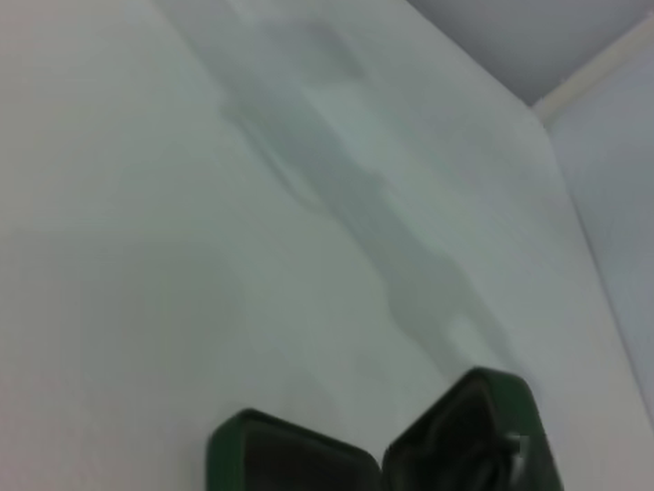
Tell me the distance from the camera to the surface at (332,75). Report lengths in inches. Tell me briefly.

The depth of the surface at (332,75) is 18.2 in.

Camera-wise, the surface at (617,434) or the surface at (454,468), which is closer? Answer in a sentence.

Of the surface at (617,434) and the surface at (454,468), nearest the camera position is the surface at (454,468).

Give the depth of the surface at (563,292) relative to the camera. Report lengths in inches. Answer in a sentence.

Measured from the camera, the surface at (563,292) is 21.2 in away.

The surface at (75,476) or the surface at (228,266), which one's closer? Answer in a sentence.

In this photo, of the surface at (228,266) and the surface at (75,476), the one closer to the camera is the surface at (75,476).

